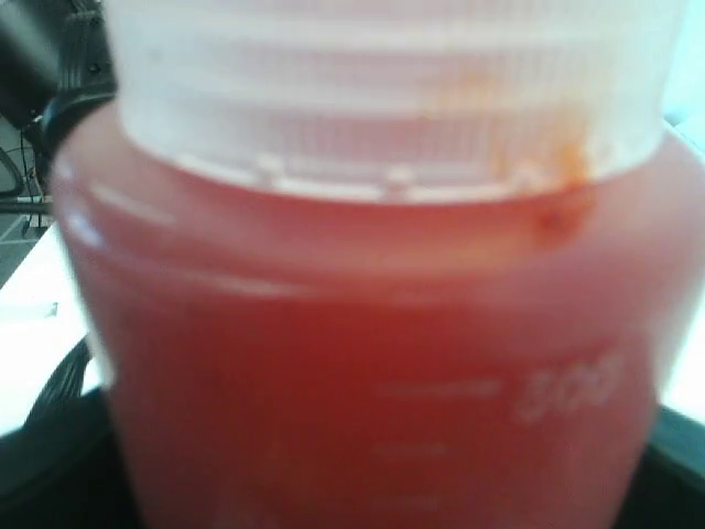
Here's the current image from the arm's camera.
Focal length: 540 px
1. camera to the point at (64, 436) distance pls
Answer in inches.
About 2.9 in.
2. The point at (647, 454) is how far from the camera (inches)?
Roughly 2.7 in from the viewpoint.
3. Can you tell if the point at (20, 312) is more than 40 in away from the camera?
no
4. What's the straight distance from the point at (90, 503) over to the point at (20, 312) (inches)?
Approximately 17.7 in.
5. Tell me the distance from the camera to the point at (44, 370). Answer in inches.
Estimated at 15.4 in.
